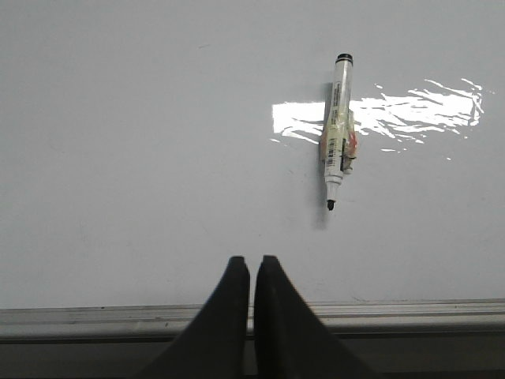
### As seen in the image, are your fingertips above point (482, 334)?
yes

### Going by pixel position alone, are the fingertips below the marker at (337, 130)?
yes

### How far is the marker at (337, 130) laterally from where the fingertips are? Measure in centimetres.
right: 7.0cm

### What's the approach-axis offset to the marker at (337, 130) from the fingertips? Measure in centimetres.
20.2cm

